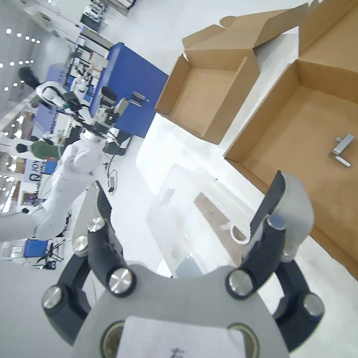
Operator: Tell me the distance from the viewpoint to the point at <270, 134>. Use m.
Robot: approximately 0.343 metres
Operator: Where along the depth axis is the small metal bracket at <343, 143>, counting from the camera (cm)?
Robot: approximately 23.6 centimetres
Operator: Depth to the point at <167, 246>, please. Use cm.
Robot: approximately 42.8 centimetres
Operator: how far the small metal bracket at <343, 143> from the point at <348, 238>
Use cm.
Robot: approximately 14.5 centimetres
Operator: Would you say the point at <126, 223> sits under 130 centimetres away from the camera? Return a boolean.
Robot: false
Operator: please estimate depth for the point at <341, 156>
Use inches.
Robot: approximately 10.0 inches
